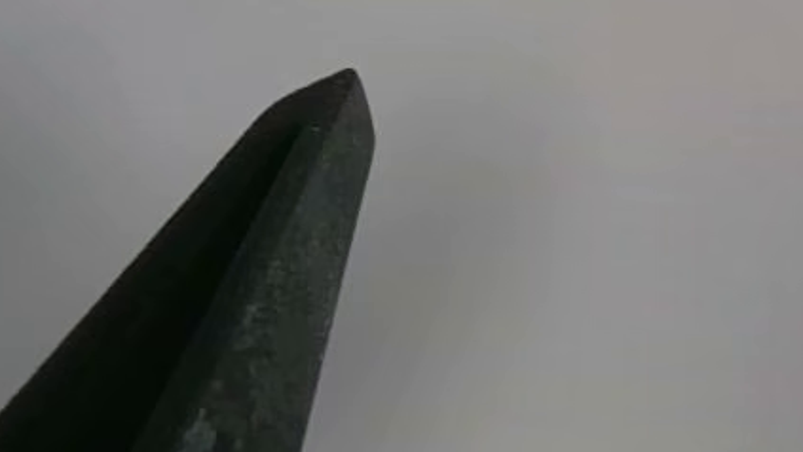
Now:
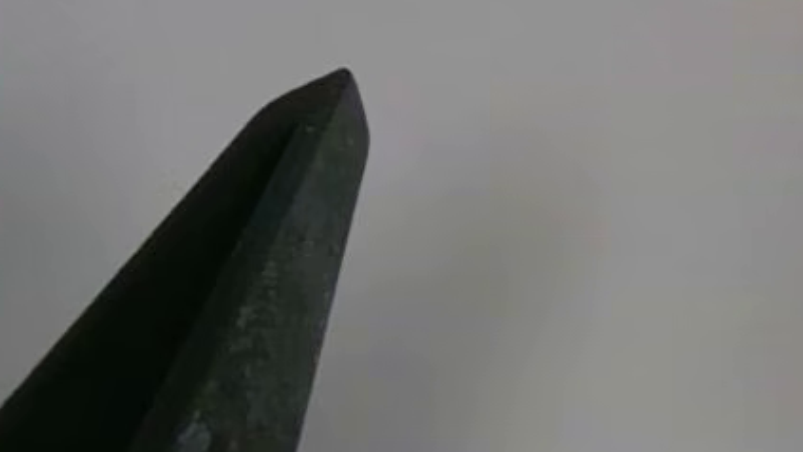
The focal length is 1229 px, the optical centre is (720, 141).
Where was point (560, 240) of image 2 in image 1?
[520, 310]
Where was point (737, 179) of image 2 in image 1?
[698, 255]
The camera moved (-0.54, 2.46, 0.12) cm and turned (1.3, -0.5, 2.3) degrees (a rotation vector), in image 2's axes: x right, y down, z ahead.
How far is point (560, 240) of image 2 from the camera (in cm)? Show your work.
In image 1: (520, 310)
Lens distortion: small
Corrected for the turn = (520, 310) rotated by (-1.3, 0.5, -2.3) degrees = (538, 346)
Disparity in y = 346 - 240 = 106 px
Pixels from centre = 346 - 141 = 205 px
Depth = (focal length × move down - pixels from centre × move ahead) / disparity = (1229 × 2.46 - 205 × 0.12) / 106 = (3023.34 - 24.6) / 106 = 2998.74 / 106 = 28.3 cm
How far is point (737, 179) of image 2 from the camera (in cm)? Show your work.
In image 1: (698, 255)
Lens distortion: small
Corrected for the turn = (698, 255) rotated by (-1.3, 0.5, -2.3) degrees = (714, 284)
Disparity in y = 284 - 179 = 105 px
Pixels from centre = 284 - 141 = 143 px
Depth = (focal length × move down - pixels from centre × move ahead) / disparity = (1229 × 2.46 - 143 × 0.12) / 105 = (3023.34 - 17.16) / 105 = 3006.18 / 105 = 28.6 cm
